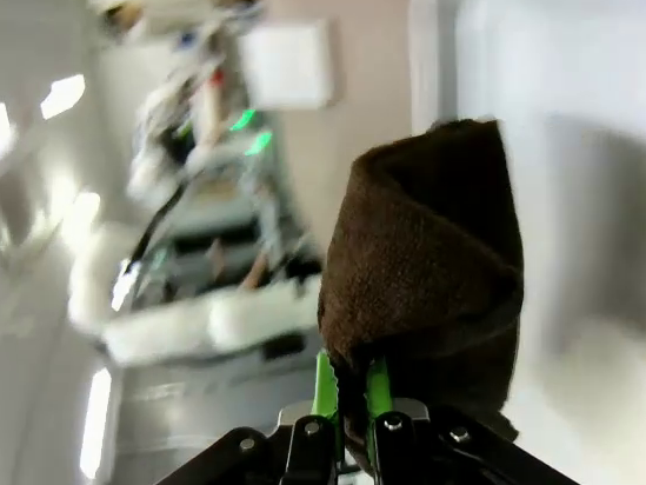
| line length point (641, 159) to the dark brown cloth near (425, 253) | 11.2 cm |
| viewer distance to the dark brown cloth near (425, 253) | 11.2 cm |
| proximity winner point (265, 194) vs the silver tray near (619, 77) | the silver tray near (619, 77) |
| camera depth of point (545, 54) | 17.5 cm |
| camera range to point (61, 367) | 277.8 cm |
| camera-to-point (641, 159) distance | 13.7 cm |
